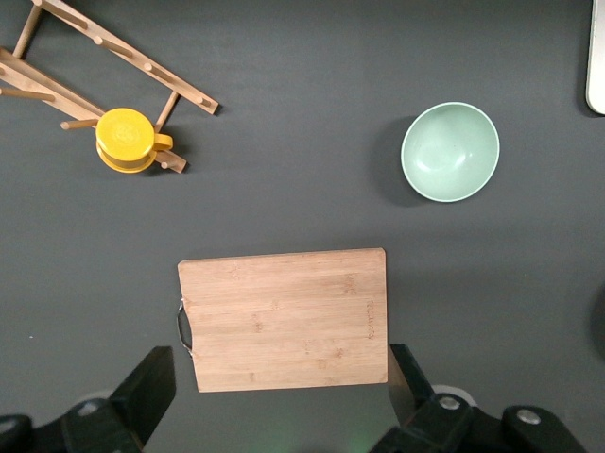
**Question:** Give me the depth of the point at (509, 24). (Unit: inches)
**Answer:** 20.2

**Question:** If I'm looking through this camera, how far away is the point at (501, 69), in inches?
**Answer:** 20.7

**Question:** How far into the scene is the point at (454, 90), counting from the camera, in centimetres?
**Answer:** 53.3

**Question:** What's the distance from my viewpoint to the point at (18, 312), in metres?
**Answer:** 0.620

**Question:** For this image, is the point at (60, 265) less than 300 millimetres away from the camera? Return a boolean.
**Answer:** False

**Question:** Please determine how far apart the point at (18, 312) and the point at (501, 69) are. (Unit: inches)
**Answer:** 34.1

